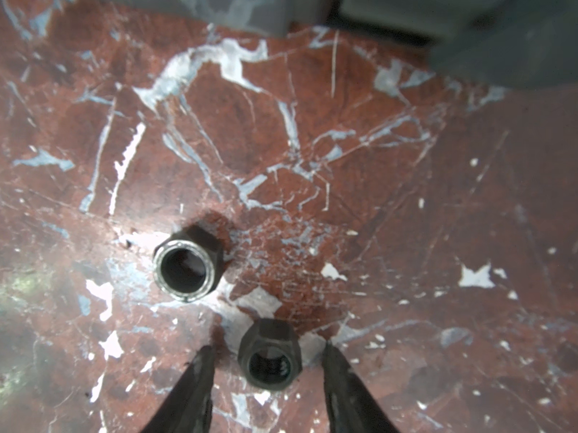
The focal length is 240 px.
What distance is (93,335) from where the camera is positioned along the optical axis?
94 mm

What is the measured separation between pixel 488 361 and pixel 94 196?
156 millimetres

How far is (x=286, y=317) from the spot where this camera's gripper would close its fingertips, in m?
0.017

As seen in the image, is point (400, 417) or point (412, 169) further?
point (400, 417)

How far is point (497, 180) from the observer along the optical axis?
84 millimetres

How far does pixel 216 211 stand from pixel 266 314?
4.1 centimetres

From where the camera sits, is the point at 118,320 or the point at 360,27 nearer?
the point at 360,27

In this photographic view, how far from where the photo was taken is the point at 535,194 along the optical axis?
0.280ft

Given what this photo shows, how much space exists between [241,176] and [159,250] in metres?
0.034

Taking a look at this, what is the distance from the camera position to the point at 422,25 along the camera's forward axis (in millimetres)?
71

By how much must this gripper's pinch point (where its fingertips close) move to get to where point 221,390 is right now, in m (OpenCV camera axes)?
(-0.019, 0.018, 0.008)

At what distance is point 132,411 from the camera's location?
0.103 meters

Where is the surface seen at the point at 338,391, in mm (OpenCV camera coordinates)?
(14, 49, 75)

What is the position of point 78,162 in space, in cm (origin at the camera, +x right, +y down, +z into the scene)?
(-7.3, -1.7, 7.7)

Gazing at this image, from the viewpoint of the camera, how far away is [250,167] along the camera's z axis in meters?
0.080

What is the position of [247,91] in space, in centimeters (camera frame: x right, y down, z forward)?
(-1.3, -3.6, 7.4)

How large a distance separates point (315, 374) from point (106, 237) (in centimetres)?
9.5

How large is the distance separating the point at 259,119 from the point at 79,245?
80 mm

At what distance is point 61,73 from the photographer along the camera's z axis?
7.1 centimetres

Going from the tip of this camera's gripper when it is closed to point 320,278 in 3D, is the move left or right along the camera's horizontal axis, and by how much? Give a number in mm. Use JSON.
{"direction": "right", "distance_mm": 22}

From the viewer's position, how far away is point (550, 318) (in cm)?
9.6

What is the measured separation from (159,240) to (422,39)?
0.101 m

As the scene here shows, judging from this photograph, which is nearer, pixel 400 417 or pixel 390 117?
pixel 390 117

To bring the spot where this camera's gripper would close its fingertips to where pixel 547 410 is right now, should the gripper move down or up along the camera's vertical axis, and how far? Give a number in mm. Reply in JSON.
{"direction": "down", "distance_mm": 20}

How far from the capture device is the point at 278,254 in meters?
0.088
